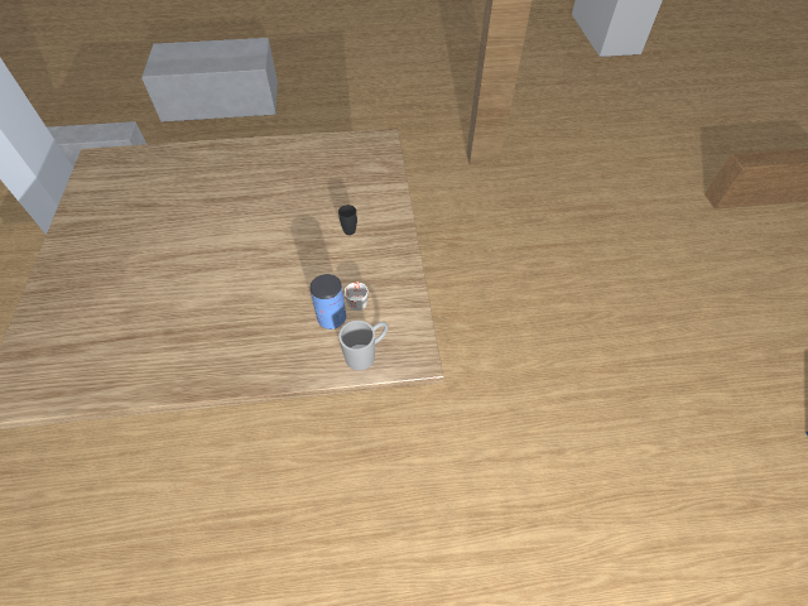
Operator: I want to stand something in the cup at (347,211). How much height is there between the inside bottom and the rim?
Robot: 6.7 cm
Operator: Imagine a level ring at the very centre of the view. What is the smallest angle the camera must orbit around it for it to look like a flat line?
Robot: 54°
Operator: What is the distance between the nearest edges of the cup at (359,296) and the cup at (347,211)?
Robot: 18.4 cm
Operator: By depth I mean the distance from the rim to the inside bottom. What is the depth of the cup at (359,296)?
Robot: 4.2 cm
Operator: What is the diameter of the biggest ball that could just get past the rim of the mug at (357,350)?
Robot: 6.4 cm
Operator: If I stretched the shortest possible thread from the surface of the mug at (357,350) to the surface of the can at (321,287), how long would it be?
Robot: 5.5 cm
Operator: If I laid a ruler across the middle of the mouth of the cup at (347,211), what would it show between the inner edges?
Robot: 4.2 cm
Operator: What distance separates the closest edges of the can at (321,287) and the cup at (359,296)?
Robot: 1.1 cm
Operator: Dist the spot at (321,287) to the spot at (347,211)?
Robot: 30.9 cm
